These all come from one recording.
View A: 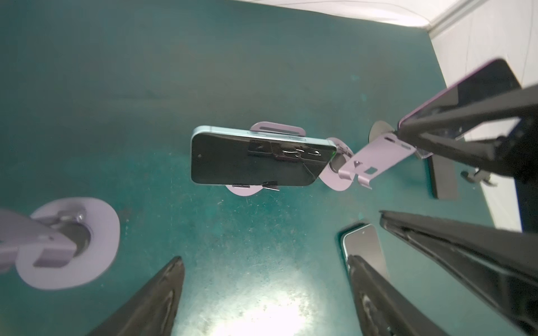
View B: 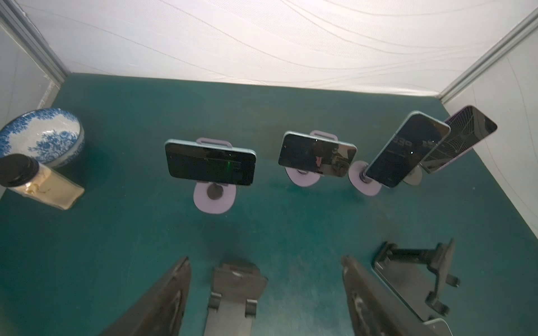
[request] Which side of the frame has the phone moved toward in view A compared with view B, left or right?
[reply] left
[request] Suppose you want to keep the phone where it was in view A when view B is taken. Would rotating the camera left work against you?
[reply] yes
